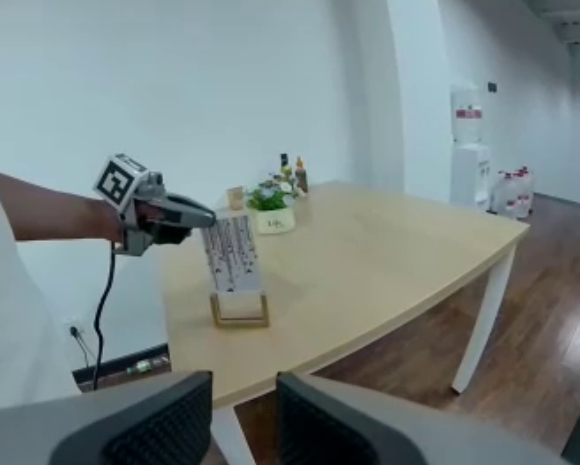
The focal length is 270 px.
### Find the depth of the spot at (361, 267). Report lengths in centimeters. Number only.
60.2

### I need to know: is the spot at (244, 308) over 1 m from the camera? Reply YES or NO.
NO

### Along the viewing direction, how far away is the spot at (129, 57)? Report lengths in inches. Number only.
34.3

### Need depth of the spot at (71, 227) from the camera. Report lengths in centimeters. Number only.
32.6

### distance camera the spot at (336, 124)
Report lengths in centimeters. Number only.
145.0

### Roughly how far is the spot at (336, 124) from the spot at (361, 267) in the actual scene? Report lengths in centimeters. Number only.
109.0

